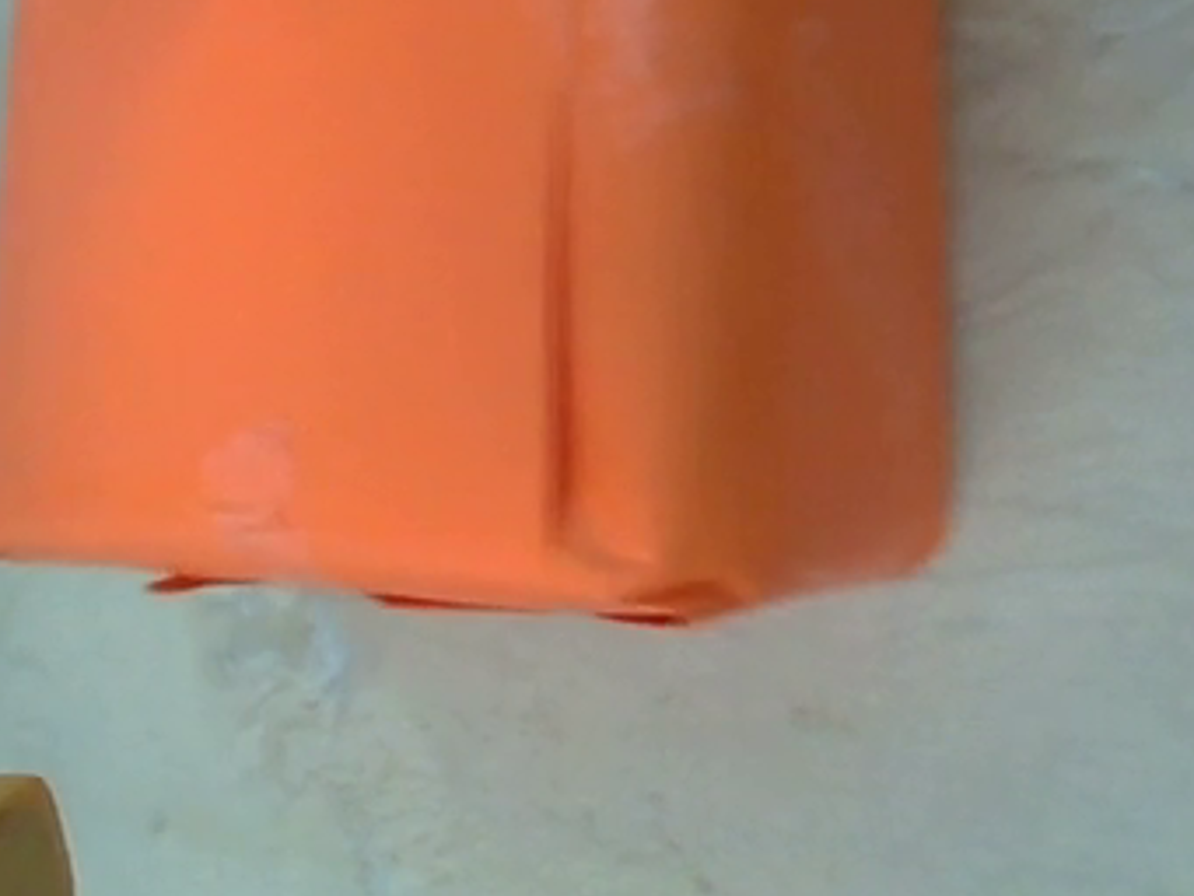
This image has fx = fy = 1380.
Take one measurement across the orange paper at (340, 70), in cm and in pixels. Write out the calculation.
True span ~ 15.8 cm
Opposite edges: (12, 70), (940, 70)
Span in pixels = 940 - 12 = 928 px
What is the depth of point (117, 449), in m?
0.21
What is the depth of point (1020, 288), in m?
0.21
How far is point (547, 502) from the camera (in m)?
0.16
